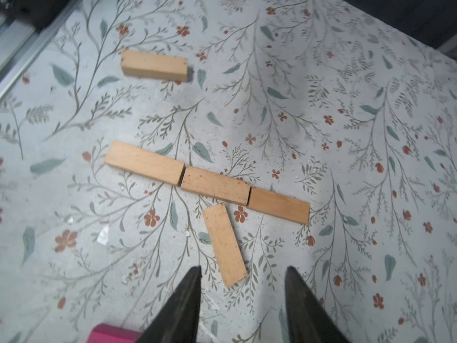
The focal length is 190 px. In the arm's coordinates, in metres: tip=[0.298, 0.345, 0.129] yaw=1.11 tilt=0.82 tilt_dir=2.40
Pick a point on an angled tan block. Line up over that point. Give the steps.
Angled tan block: pixel (224, 245)
Where the gripper would land: (214, 256)
Offset right in the picture ≈ 0.010 m
Offset up in the picture ≈ 0.009 m
Picture right, in the arm's axes = (cos(yaw), sin(yaw)) = (cos(1.11), sin(1.11)) = (0.445, 0.896)
Picture up, in the arm's axes = (-sin(yaw), cos(yaw)) = (-0.896, 0.445)
Move = offset right × picture right + offset up × picture up = 0.010 × (0.445, 0.896) + 0.009 × (-0.896, 0.445) = (-0.004, 0.013) m
Target = tip + move = (0.298, 0.345) + (-0.004, 0.013) = (0.294, 0.358) m
Length of the move = √((-0.004)² + 0.013²) = 0.014 m
Lined up to begin with (within 0.02 m)? 0.014 < 0.02, so yes
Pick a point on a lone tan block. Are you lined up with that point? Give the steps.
Lone tan block: pixel (154, 65)
Where the gripper would land: (214, 256)
Offset right in the picture ≈ -0.086 m
Offset up in the picture ≈ 0.205 m
Picture right, in the arm's axes = (cos(yaw), sin(yaw)) = (cos(1.11), sin(1.11)) = (0.445, 0.896)
Picture up, in the arm's axes = (-sin(yaw), cos(yaw)) = (-0.896, 0.445)
Move = offset right × picture right + offset up × picture up = -0.086 × (0.445, 0.896) + 0.205 × (-0.896, 0.445) = (-0.222, 0.014) m
Target = tip + move = (0.298, 0.345) + (-0.222, 0.014) = (0.076, 0.359) m
Length of the move = √((-0.222)² + 0.014²) = 0.222 m
Lined up (within 0.02 m)? 0.222 ≥ 0.02, so no
